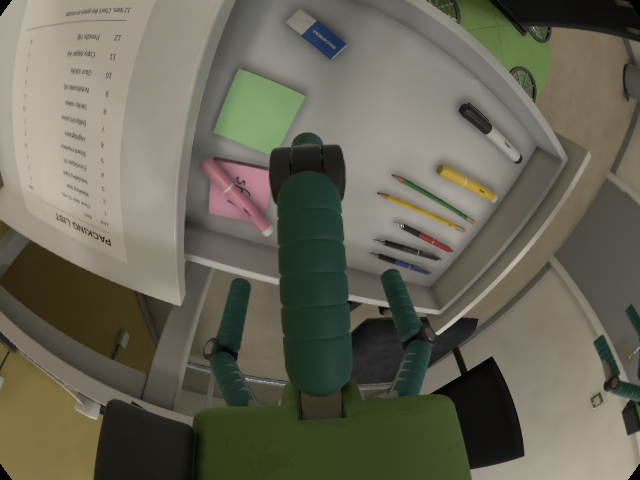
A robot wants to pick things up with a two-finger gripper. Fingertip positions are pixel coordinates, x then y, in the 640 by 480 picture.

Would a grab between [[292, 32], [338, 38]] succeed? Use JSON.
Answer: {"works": false, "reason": "too_narrow"}

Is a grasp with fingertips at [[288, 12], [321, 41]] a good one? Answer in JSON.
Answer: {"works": false, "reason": "finger_hits_object"}

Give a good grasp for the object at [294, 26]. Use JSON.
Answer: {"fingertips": [[300, 50], [331, 20]]}

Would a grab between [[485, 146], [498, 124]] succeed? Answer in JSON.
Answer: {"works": true}

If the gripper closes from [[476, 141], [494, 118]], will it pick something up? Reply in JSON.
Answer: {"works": true}

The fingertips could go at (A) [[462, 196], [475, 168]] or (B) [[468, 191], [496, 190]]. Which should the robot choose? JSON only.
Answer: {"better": "A", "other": "finger_hits_object"}

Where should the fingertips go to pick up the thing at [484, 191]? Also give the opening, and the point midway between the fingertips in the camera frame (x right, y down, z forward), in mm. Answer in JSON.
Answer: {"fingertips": [[462, 193], [474, 172]], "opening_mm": 37, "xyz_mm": [208, -80, 278]}

